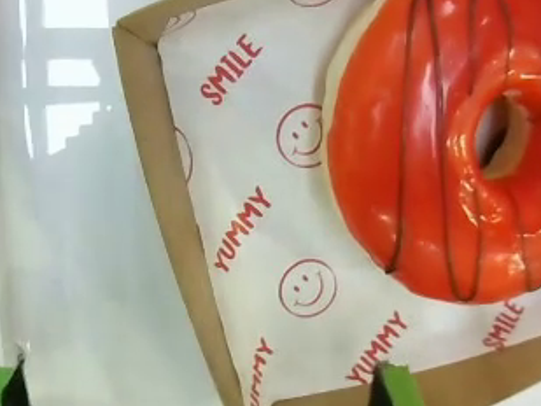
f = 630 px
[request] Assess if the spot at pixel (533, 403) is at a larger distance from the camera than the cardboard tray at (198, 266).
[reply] yes
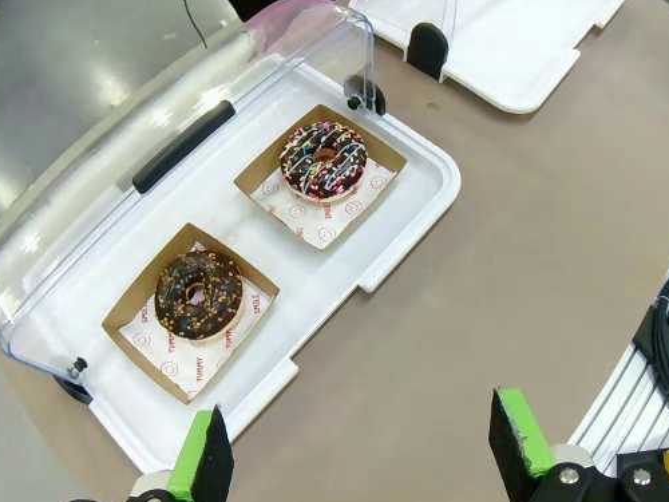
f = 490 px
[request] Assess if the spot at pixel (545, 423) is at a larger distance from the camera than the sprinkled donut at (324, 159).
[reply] no
